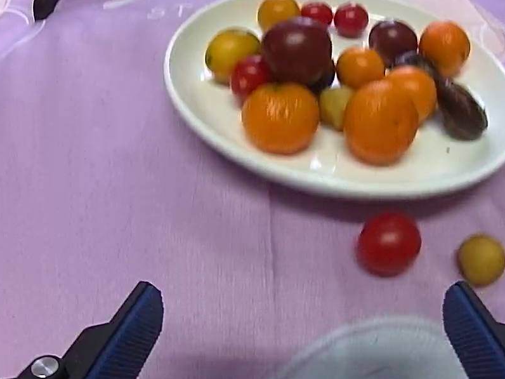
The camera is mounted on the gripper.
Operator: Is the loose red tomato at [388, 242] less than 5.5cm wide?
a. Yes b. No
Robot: a.
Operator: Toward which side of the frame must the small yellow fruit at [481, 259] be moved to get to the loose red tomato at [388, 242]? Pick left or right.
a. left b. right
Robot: a.
